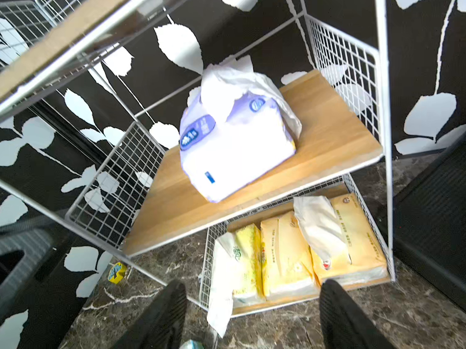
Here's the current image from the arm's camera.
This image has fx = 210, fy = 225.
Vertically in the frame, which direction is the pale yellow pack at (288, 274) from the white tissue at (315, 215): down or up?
down
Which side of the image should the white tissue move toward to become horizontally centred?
left
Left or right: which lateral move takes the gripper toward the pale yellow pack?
right
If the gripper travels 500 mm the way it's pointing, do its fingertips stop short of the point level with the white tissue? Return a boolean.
false
